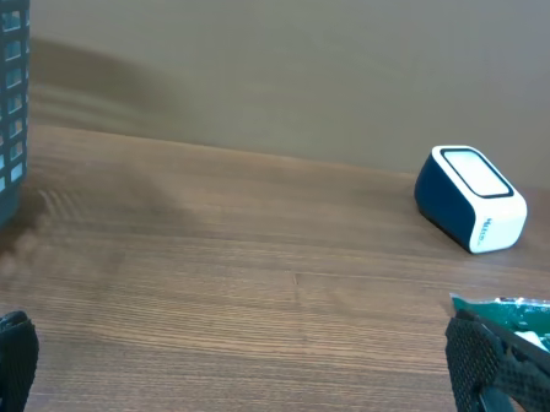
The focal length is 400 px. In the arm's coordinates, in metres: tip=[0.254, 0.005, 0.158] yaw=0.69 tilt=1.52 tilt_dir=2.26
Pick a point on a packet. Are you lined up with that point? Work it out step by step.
Packet: at (546, 321)
Spot straight below the gripper: below the picture
Offset right in the picture ≈ 0.307 m
Offset up in the picture ≈ 0.195 m
Picture right, in the arm's axes = (cos(yaw), sin(yaw)) = (cos(0.69), sin(0.69)) = (0.771, 0.637)
Picture up, in the arm's axes = (-sin(yaw), cos(yaw)) = (-0.637, 0.771)
Move = offset right * picture right + offset up * picture up = 0.307 * (0.771, 0.637) + 0.195 * (-0.637, 0.771) = (0.112, 0.346) m
Goal = tip + move = (0.254, 0.005) + (0.112, 0.346) = (0.366, 0.351) m
Distance to move = sqrt(0.112^2 + 0.346^2) = 0.364 m
Lined up (within 0.02 m)? 0.364 >= 0.02, so no
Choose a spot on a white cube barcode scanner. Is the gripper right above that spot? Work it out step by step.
White cube barcode scanner: at (468, 199)
Spot straight below the gripper: below the picture
Offset right in the picture ≈ 0.273 m
Offset up in the picture ≈ 0.324 m
Picture right, in the arm's axes = (cos(yaw), sin(yaw)) = (cos(0.69), sin(0.69)) = (0.771, 0.637)
Picture up, in the arm's axes = (-sin(yaw), cos(yaw)) = (-0.637, 0.771)
Move = offset right * picture right + offset up * picture up = 0.273 * (0.771, 0.637) + 0.324 * (-0.637, 0.771) = (0.004, 0.424) m
Goal = tip + move = (0.254, 0.005) + (0.004, 0.424) = (0.258, 0.429) m
Distance to move = sqrt(0.004^2 + 0.424^2) = 0.424 m
Lined up (within 0.02 m)? 0.424 >= 0.02, so no
